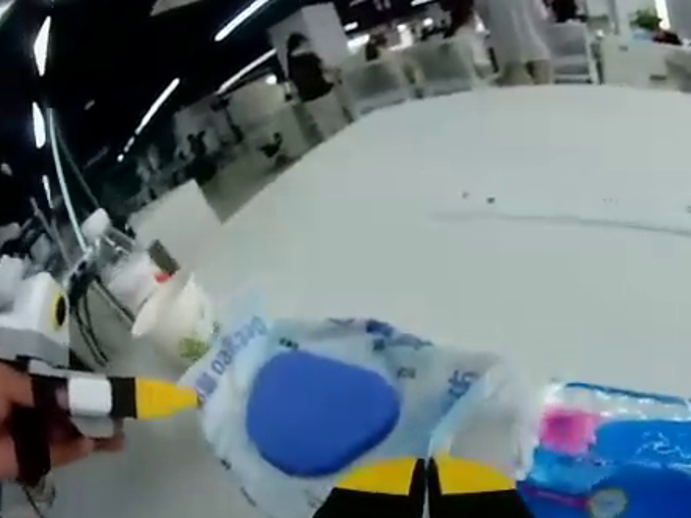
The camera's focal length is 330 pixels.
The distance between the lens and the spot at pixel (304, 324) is 246mm.
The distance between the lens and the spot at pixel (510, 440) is 108mm.
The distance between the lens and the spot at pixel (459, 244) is 261mm.
